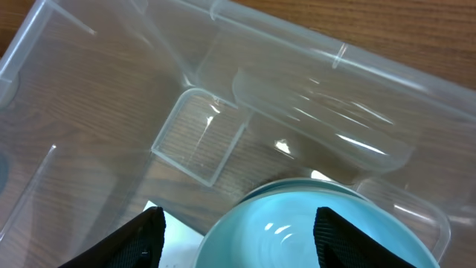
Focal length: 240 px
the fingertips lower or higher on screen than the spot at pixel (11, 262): higher
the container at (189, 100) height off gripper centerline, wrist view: 0.001 m up
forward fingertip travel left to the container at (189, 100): 0.158 m
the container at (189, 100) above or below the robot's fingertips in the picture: above
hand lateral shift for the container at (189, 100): 0.047 m to the left
